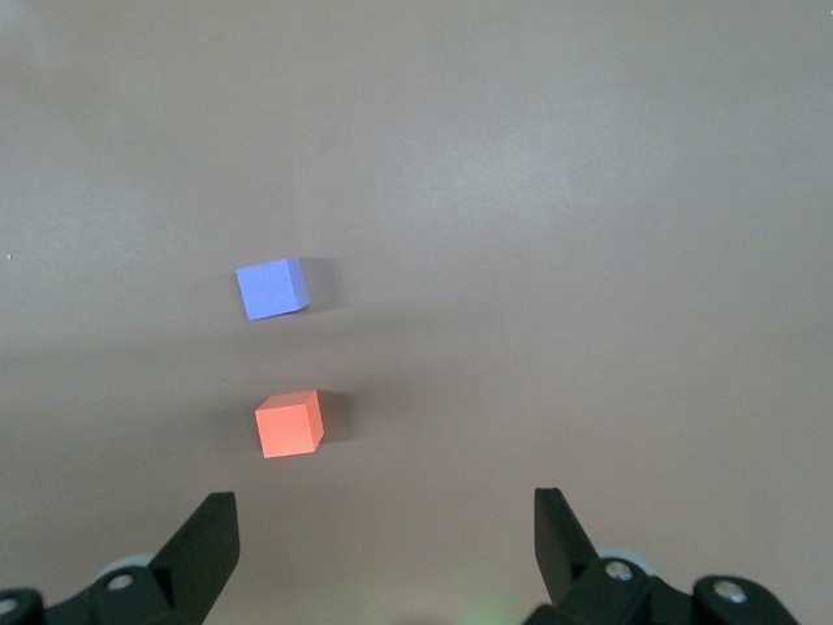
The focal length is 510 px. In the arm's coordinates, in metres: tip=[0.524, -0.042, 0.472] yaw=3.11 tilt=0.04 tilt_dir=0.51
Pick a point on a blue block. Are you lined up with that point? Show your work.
Blue block: pixel (273, 287)
Spot straight below the gripper: (420, 309)
Offset right in the image ≈ -0.164 m
Offset up in the image ≈ 0.037 m
Image right, in the arm's axes = (cos(yaw), sin(yaw)) = (cos(3.11), sin(3.11)) = (-1.000, 0.032)
Image up, in the arm's axes = (-sin(yaw), cos(yaw)) = (-0.032, -1.000)
Move = offset right × image right + offset up × image up = -0.164 × (-1.000, 0.032) + 0.037 × (-0.032, -1.000) = (0.163, -0.042) m
Goal = tip + move = (0.524, -0.042) + (0.163, -0.042) = (0.687, -0.084) m
Distance to move = √(0.163² + (-0.042)²) = 0.168 m
Lined up (within 0.02 m)? 0.168 ≥ 0.02, so no
